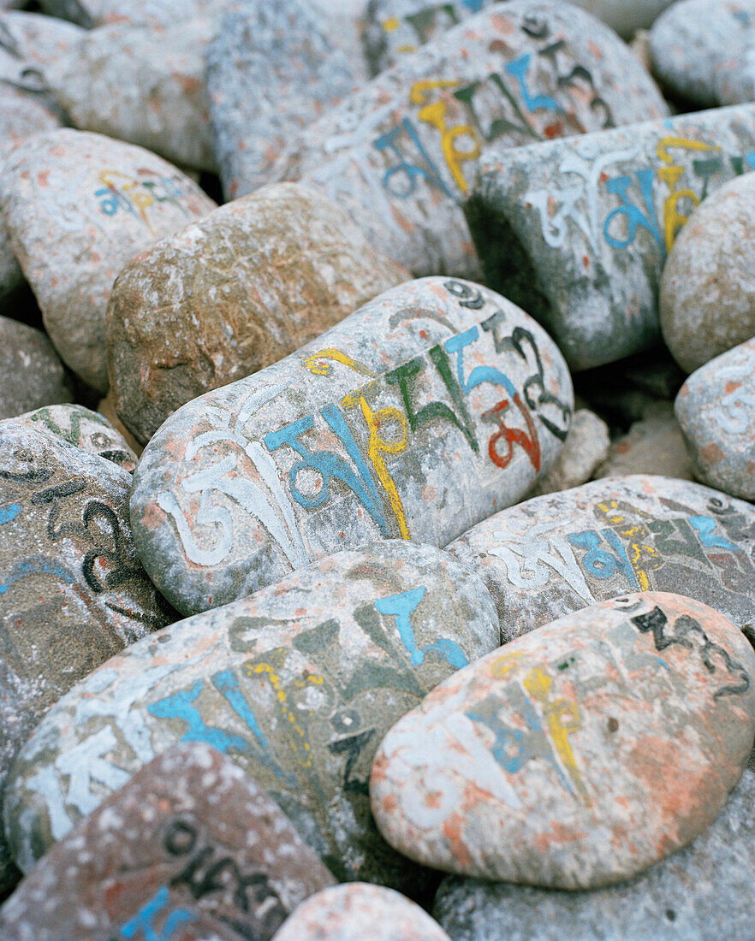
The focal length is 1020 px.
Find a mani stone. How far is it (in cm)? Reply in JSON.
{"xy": [353, 443], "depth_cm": 64.4}
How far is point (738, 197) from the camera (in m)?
0.77
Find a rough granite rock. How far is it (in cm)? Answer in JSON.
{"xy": [234, 299], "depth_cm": 69.4}
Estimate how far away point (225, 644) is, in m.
0.55
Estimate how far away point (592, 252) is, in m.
0.79
